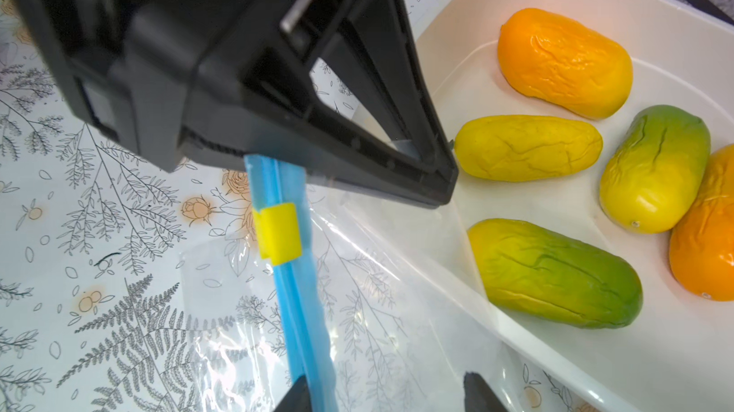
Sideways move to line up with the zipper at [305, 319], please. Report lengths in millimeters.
About 23 millimeters to the left.
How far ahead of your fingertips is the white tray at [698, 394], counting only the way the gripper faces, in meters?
0.071 meters in the pointing direction.
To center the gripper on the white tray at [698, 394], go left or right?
The answer is right.
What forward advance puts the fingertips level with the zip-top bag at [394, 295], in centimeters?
Around 10.6 centimeters forward.
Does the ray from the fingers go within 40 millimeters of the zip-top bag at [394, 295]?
nope
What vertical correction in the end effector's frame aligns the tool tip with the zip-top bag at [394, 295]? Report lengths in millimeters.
It's 53 millimeters down.
